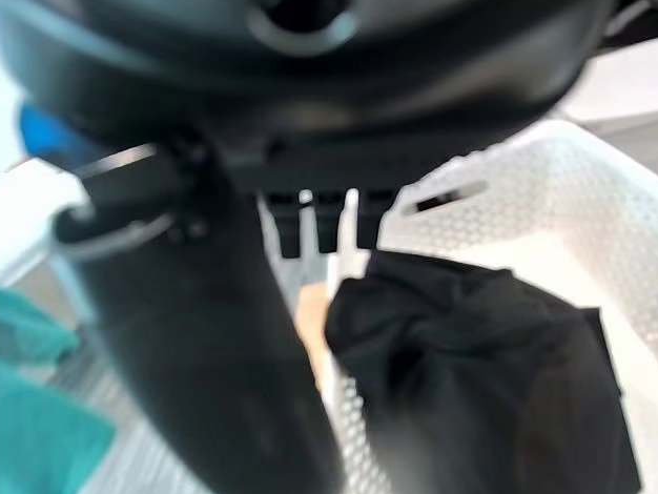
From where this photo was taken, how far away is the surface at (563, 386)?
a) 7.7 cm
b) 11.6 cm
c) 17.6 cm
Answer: c
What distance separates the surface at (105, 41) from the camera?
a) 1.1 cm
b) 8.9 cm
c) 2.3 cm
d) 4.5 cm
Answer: d
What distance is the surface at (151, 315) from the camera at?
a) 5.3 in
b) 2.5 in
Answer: b
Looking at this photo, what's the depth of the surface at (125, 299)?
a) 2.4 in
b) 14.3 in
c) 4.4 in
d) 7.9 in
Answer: a
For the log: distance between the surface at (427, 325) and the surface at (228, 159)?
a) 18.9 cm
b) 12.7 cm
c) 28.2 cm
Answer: a
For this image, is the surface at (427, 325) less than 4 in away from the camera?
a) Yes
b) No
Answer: b
